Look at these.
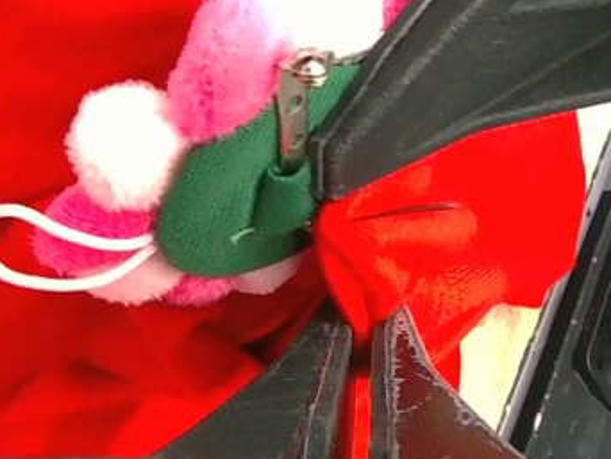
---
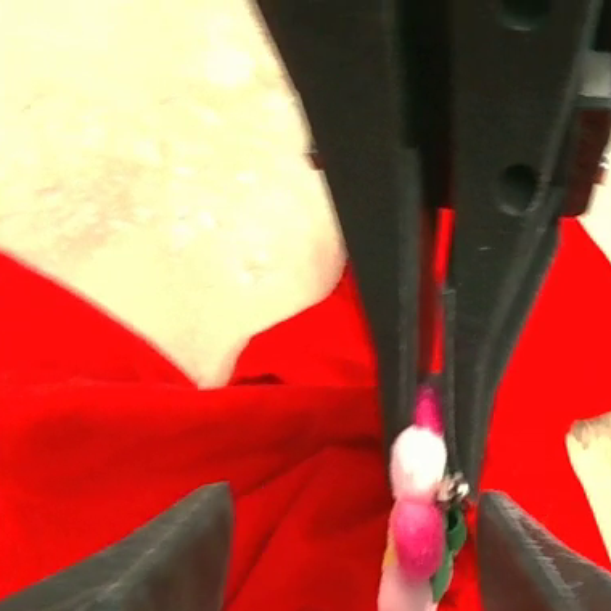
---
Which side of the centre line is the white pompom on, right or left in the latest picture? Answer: right
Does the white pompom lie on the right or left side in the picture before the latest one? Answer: left
